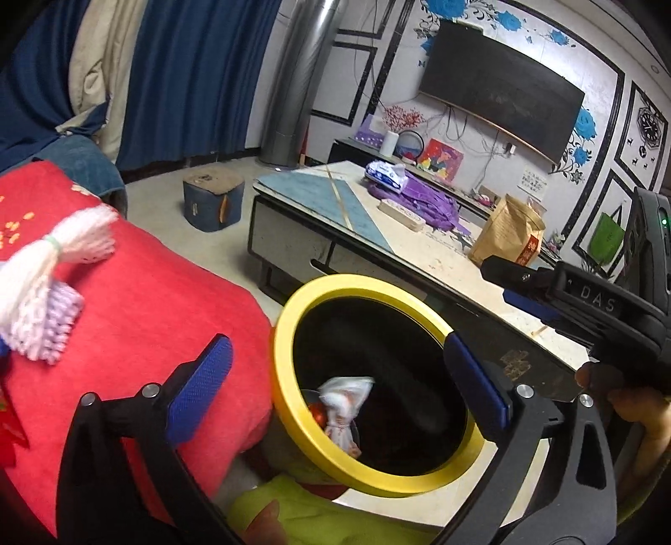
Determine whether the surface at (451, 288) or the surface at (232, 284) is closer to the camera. The surface at (232, 284).
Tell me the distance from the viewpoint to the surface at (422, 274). 61.0 centimetres.
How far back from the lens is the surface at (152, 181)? 141.8 centimetres.
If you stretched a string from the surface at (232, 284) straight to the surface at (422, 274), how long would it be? 49.0 centimetres.
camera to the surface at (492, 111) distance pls 137.7 centimetres.
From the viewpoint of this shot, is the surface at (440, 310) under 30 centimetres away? No.
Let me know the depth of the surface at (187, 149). 158.4 centimetres.
